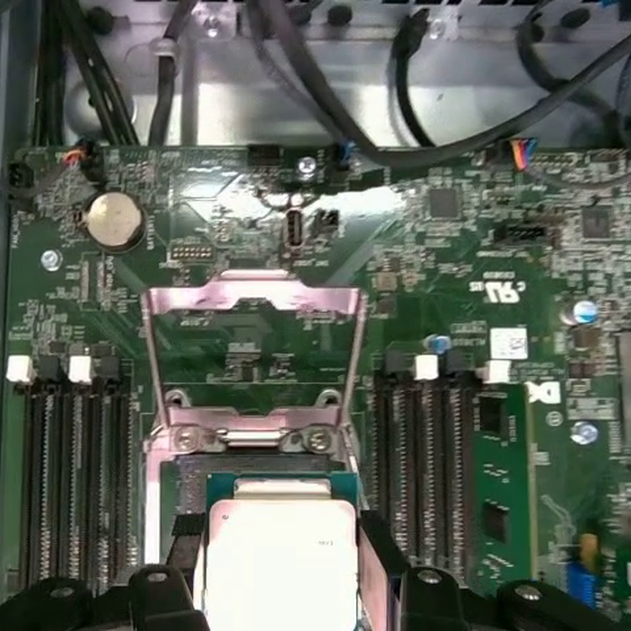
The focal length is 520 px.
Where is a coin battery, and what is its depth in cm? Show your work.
Position in the image: (116, 221)
Opposite edges: (84, 222), (145, 222)
Span in the image = 145 - 84 = 61 px
Physical span ~ 2.2 cm
Distance from the camera = focal length * physical span / span in the image = 520 * 2.2 / 61 = 18.8 cm
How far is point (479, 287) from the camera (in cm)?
19.3
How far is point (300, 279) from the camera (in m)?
0.195
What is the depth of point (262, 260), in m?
0.193
